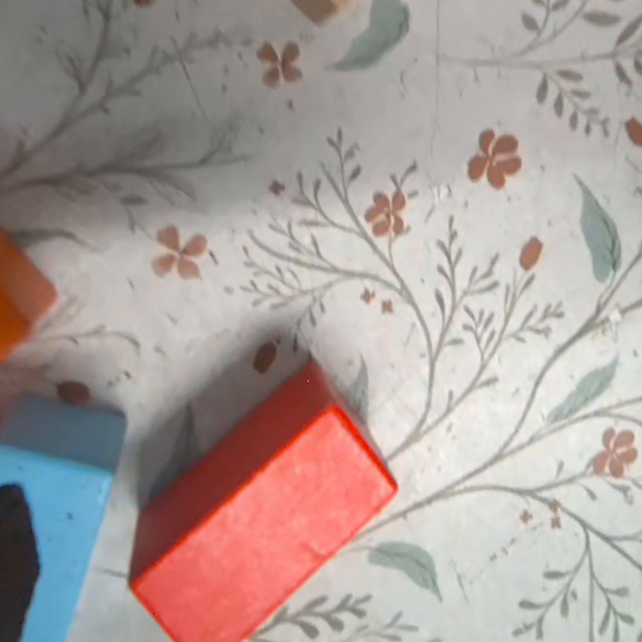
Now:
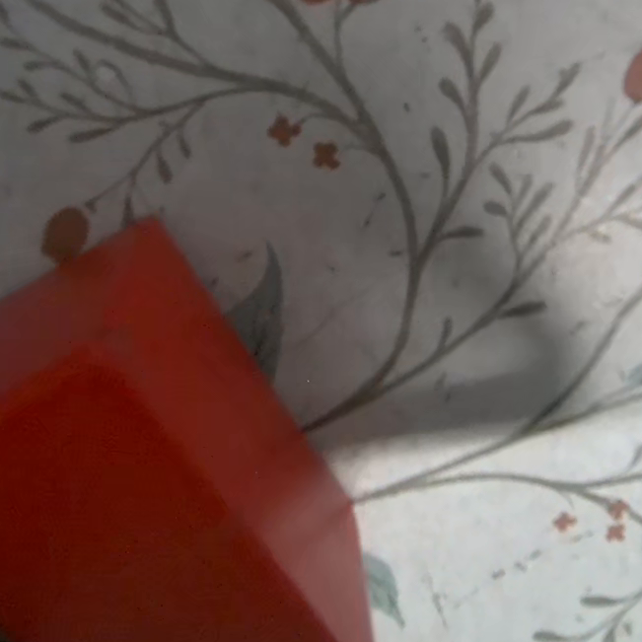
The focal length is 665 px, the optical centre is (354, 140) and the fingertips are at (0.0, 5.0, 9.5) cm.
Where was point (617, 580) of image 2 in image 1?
[562, 557]
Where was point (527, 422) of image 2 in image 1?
[497, 451]
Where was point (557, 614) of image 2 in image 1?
[531, 587]
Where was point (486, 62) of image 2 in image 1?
[457, 256]
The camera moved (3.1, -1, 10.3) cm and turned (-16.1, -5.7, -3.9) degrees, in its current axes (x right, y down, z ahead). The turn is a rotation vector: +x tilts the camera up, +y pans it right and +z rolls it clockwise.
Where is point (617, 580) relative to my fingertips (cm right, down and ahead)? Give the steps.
In image 1: (562, 557)
Lens distortion: small
With the camera's turn undone = (562, 557) rotated by (16.1, 5.7, 3.9) degrees = (586, 353)
Parallax in y = 353 - 580 = -227 px
Pixels from centre = 353 - 140 = 213 px
Depth = (focal length · move down - pixels from centre · move ahead) / parallax = (665 · (-1) - 213 · 10.3) / (-227) = (-665 - 2193.9) / (-227) = -2858.9 / (-227) = 12.6 cm
Right of the camera ≈ 5.0 cm
Down from the camera ≈ 7.8 cm
Offset = (right, down, depth) - fingertips = (5.0, 7.8, 12.6) - (0.0, 5.0, 9.5) = (5.0, 2.8, 3.1) cm
Would closing now pinch that exact spot? no
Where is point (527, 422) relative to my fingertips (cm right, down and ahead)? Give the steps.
In image 1: (497, 451)
Lens distortion: small, but non-square pixels can throw off triangulation
Depth ≈ 10.8 cm
Right of the camera ≈ 2.8 cm
Down from the camera ≈ 4.3 cm
Offset = (right, down, depth) - fingertips = (2.8, 4.3, 10.8) - (0.0, 5.0, 9.5) = (2.8, -0.7, 1.3) cm
Would closing now pinch that exact spot? maybe
